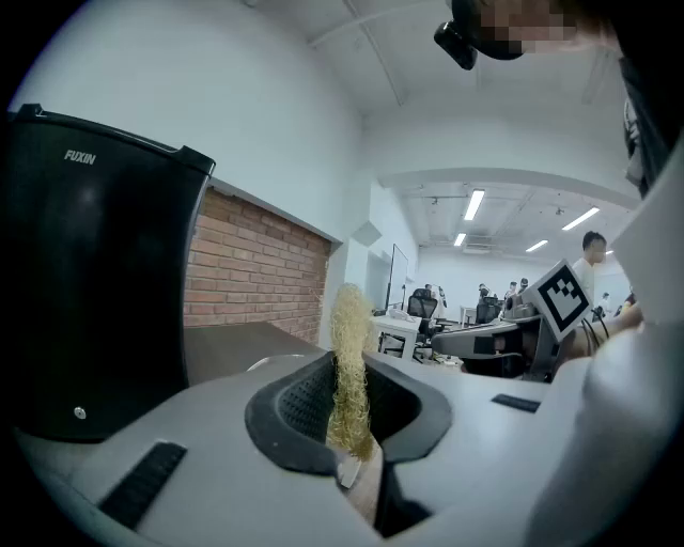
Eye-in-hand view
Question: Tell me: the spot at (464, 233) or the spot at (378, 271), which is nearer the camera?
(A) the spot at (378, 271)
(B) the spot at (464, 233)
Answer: A

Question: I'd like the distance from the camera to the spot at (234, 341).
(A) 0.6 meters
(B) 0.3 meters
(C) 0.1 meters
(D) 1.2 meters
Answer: A

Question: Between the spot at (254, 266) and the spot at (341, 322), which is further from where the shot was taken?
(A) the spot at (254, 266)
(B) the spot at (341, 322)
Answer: A

